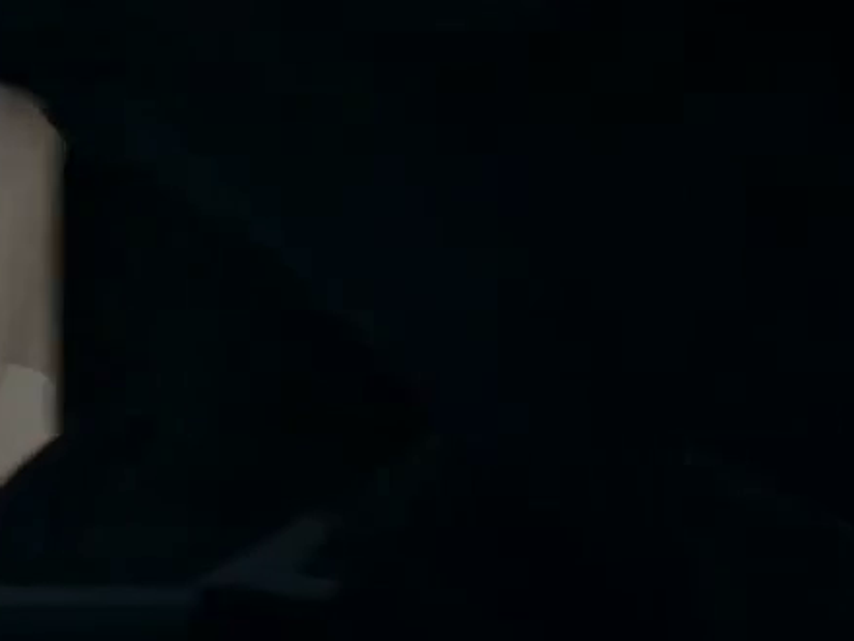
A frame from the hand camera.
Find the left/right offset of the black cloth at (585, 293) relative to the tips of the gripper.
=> Probably 0.011 m to the right.
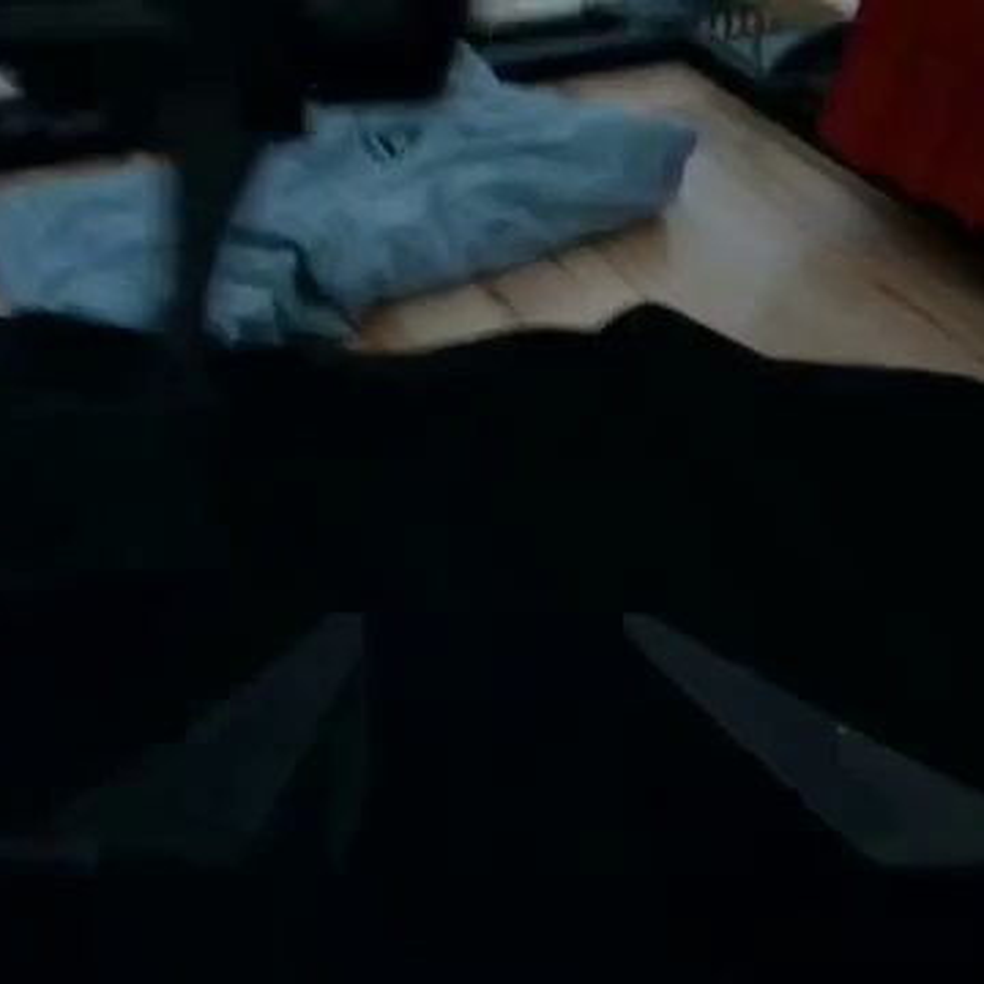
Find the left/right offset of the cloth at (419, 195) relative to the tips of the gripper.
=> Probably 0.005 m to the left.
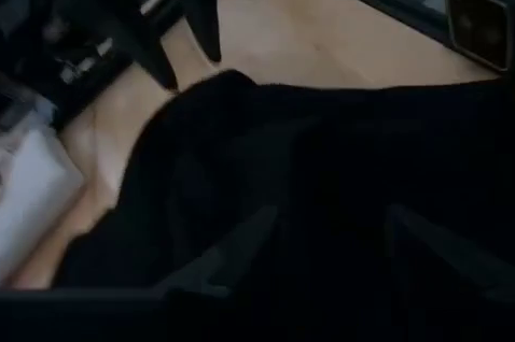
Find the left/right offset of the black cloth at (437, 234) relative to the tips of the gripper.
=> Probably 0.021 m to the right.
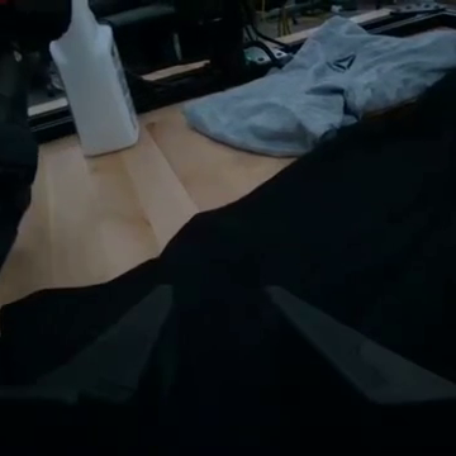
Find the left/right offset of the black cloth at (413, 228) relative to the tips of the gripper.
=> Probably 0.158 m to the right.
